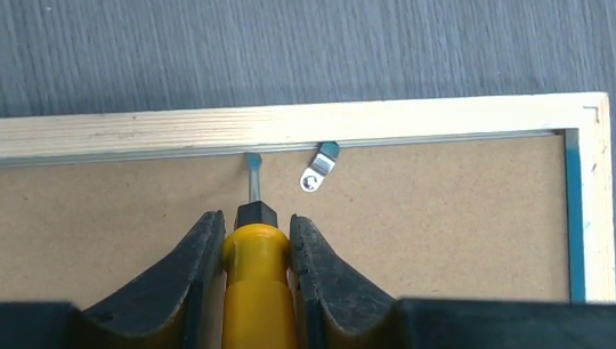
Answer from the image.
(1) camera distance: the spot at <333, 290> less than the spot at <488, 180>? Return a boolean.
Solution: true
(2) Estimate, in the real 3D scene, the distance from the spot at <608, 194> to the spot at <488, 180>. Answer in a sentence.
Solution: That's roughly 4.9 cm.
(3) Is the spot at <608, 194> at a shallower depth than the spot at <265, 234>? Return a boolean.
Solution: false
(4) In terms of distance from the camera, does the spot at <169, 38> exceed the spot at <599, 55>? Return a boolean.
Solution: false
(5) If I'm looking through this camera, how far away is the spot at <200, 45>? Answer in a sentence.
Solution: That's 19.4 cm.
